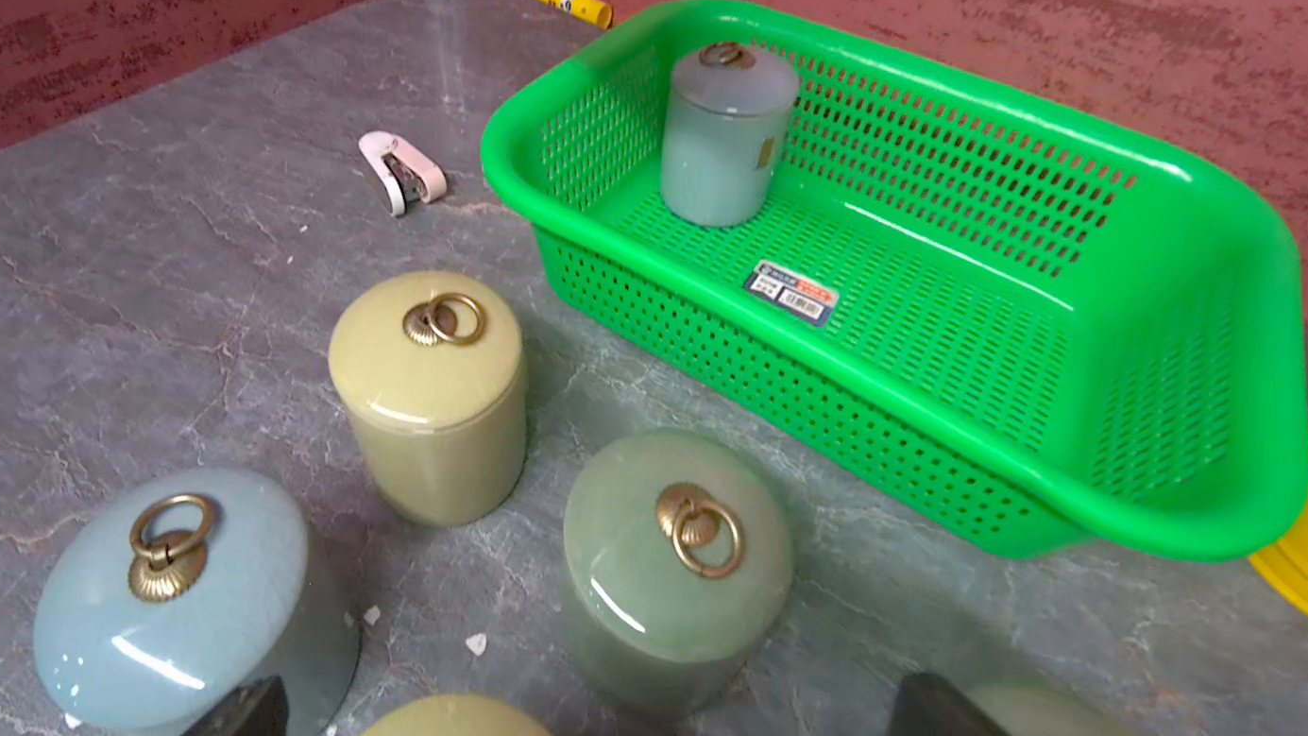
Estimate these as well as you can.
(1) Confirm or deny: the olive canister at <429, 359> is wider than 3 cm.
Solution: Yes
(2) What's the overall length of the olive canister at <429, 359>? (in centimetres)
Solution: 11.0 cm
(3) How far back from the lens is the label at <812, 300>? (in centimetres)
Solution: 40.7 cm
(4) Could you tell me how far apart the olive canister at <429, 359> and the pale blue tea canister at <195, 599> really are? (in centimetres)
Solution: 10.6 cm
